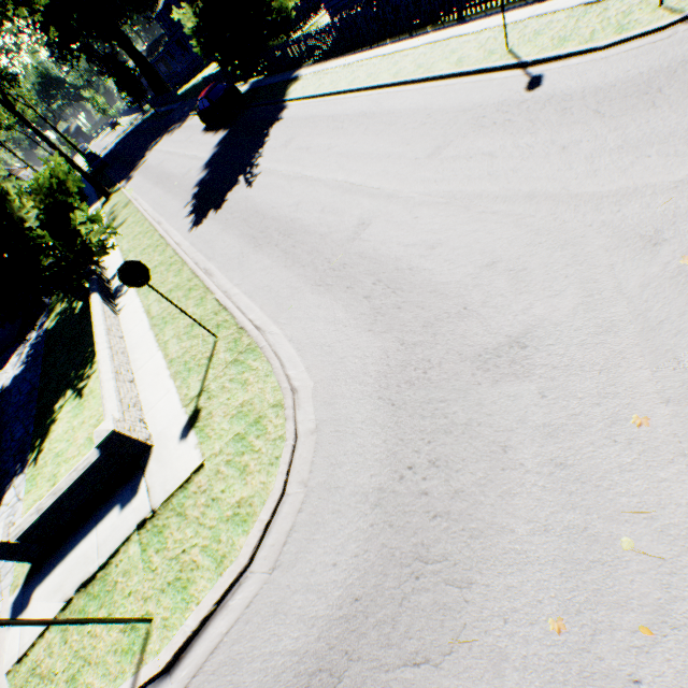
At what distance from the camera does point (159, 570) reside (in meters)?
4.97

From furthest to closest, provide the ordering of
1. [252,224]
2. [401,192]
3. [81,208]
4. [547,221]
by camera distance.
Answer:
1. [81,208]
2. [252,224]
3. [401,192]
4. [547,221]

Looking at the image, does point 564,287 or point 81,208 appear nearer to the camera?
point 564,287

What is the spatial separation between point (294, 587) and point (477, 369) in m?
3.45

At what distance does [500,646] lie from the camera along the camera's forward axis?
2.95m

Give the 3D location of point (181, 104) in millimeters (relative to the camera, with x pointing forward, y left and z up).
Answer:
(39750, 18819, 27639)

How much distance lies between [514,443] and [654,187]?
4.09 meters

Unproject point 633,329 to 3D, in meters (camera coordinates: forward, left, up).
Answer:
(3.83, -3.22, 0.16)

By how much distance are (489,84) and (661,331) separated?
7.87 m

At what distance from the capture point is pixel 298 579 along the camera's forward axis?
4.05m

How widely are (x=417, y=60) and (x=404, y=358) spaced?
11556 millimetres

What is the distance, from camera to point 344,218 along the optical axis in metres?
8.17

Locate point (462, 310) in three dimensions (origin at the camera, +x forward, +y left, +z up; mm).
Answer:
(5066, -1749, 499)

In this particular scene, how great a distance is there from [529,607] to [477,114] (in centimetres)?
917

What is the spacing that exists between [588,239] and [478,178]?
8.69 feet

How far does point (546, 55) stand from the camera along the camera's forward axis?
25.3ft

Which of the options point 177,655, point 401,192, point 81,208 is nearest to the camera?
point 177,655

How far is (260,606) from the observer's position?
4.09 meters

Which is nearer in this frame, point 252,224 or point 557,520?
point 557,520

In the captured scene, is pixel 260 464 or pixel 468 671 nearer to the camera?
pixel 468 671

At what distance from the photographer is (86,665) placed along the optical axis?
4668 millimetres

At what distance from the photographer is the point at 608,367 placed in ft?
12.3

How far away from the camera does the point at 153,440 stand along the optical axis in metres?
6.75
